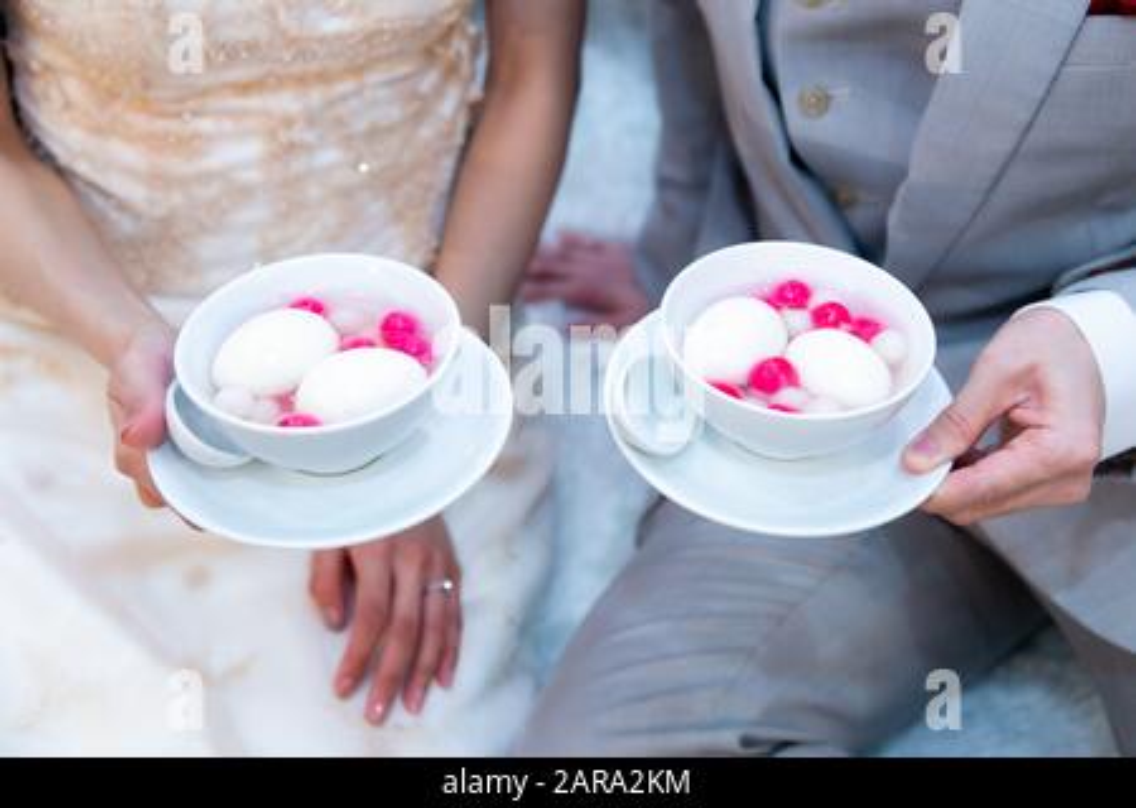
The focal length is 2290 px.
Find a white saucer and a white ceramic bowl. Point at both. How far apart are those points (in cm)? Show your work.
White saucer: pixel (362, 491), depth ~ 94.8 cm
White ceramic bowl: pixel (276, 296), depth ~ 96.2 cm
Difference in the image plane ~ 8.9 cm
Depth difference = 96.2 - 94.8 = 1.4 cm
Total distance = sqrt(difference in the image plane**2 + depth difference**2) = sqrt(8.9**2 + 1.4**2) = 9.0 cm
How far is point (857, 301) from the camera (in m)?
0.962
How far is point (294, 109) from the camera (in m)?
1.120
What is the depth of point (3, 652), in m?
1.093
